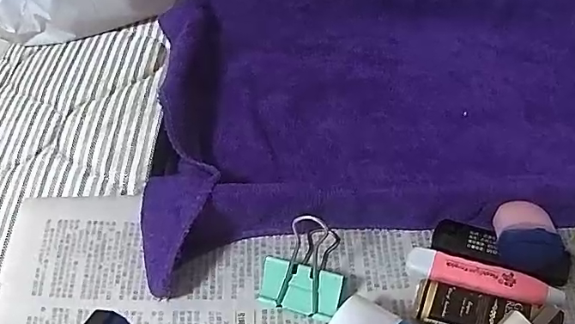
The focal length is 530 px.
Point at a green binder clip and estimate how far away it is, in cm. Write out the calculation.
Location: (301, 283)
Opposite edges: (270, 256), (342, 276)
Size in pixels = √((342 − 270)² + (276 − 256)²) = 75 px
True size ≈ 3.9 cm
Distance from the camera = focal length × true size ÷ size in pixels = 530 × 3.9 ÷ 75 = 27.6 cm
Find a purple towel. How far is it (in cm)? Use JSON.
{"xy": [358, 105], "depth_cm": 35.8}
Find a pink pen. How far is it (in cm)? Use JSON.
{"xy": [425, 264], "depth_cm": 27.3}
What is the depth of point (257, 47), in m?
0.397
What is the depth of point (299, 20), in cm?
40.5
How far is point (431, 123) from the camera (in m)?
0.349
